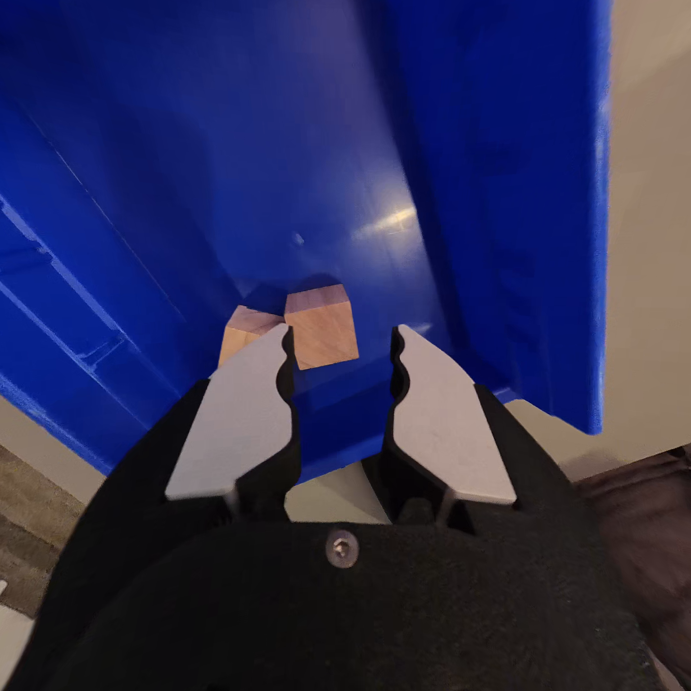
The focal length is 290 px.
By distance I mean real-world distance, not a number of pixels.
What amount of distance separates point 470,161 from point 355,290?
0.318ft

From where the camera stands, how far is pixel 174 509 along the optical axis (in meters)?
0.06

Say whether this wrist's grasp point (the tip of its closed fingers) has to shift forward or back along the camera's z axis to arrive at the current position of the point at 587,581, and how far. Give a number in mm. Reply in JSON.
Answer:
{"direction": "back", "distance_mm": 95}

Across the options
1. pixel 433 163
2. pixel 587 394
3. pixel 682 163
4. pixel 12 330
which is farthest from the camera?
pixel 682 163

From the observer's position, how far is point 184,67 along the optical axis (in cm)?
14.2

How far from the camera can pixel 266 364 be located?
0.325 feet

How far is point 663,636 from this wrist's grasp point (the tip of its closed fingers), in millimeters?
421

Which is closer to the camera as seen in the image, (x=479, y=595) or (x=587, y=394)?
(x=479, y=595)

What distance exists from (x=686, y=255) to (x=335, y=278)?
10.56 inches

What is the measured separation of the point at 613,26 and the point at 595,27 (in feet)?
0.47

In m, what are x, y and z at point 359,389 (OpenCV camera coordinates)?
(0.012, 0.037, 0.241)

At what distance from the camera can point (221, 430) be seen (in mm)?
75

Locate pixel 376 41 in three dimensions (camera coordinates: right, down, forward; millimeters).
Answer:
(16, -154, 146)

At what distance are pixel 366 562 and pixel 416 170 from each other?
193mm

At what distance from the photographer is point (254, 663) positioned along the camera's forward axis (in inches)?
1.50

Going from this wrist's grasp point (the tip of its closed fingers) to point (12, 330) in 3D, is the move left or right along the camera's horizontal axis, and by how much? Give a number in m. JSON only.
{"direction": "left", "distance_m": 0.122}

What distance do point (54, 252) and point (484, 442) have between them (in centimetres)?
18.7

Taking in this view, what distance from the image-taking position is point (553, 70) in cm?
8.8

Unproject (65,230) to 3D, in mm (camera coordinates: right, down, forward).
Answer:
(-134, -55, 139)

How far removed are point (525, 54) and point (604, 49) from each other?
2.5cm

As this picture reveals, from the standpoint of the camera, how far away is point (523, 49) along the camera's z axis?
0.09 metres

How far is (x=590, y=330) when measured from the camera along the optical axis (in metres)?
0.12

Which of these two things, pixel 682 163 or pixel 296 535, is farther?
pixel 682 163

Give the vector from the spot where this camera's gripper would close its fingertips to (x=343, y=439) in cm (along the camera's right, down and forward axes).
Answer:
(-0.1, 7.7, 6.9)

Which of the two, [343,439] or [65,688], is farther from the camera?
[343,439]

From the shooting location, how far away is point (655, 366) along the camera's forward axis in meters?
0.27

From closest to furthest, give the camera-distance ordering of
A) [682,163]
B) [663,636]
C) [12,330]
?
1. [12,330]
2. [682,163]
3. [663,636]
